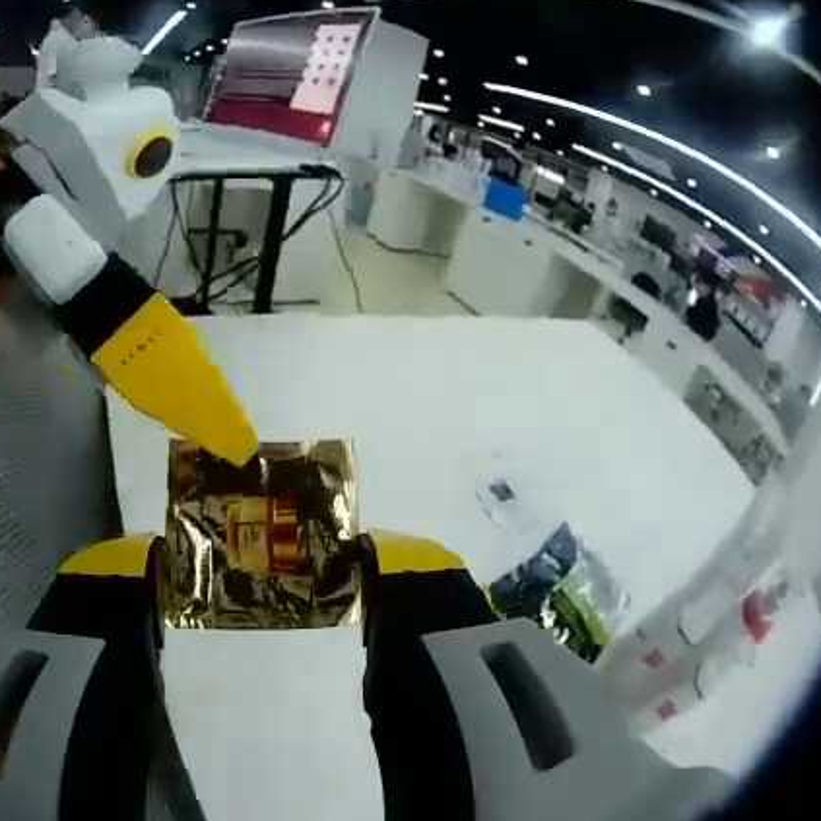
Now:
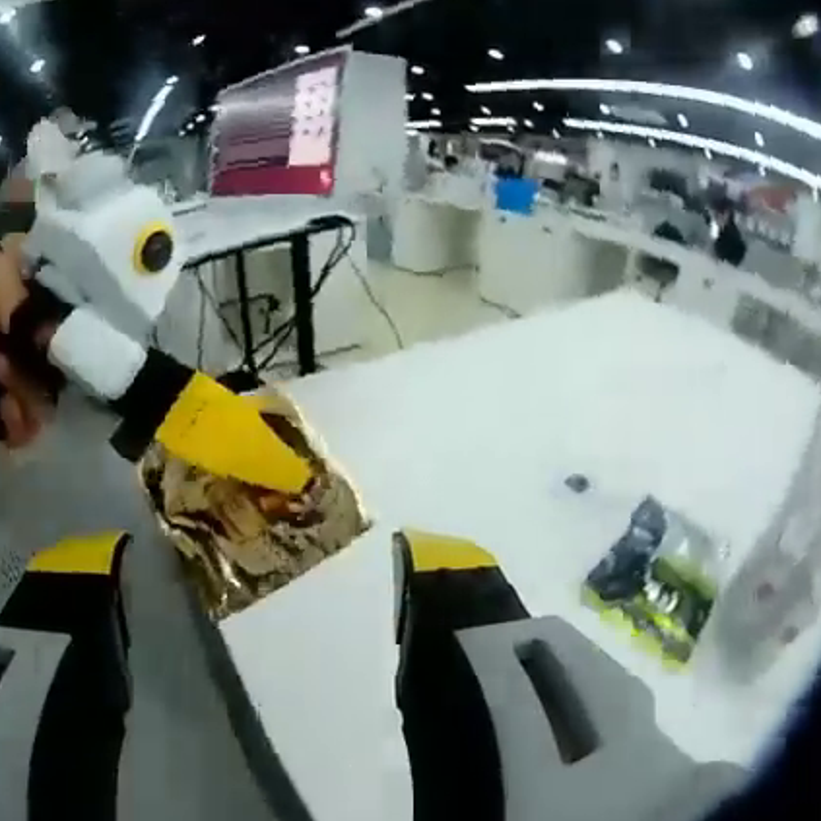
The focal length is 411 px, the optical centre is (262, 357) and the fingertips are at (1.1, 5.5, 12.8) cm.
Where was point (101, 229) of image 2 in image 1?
[102, 124]
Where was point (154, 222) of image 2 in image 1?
[159, 127]
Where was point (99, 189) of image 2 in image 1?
[109, 80]
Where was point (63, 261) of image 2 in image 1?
[51, 148]
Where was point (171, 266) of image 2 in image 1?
[161, 176]
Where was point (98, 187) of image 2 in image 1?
[108, 76]
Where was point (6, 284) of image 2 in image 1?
out of view
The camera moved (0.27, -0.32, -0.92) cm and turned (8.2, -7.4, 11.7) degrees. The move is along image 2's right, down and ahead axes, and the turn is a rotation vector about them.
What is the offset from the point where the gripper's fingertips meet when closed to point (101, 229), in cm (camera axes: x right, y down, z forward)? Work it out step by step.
In image 1: (102, 124)
Lens distortion: too large to triangulate
Depth ≈ 16.8 cm
Right of the camera ≈ -7.2 cm
Down from the camera ≈ -5.7 cm
Offset = (right, down, depth) − fingertips = (-7.2, -5.7, 16.8) − (1.1, 5.5, 12.8) = (-8.3, -11.2, 4.0) cm
Between the fingers? no
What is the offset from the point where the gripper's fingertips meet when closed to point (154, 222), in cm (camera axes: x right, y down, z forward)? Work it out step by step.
In image 1: (159, 127)
Lens distortion: too large to triangulate
Depth ≈ 18.7 cm
Right of the camera ≈ -5.2 cm
Down from the camera ≈ -6.6 cm
Offset = (right, down, depth) − fingertips = (-5.2, -6.6, 18.7) − (1.1, 5.5, 12.8) = (-6.3, -12.1, 5.9) cm
Between the fingers? no
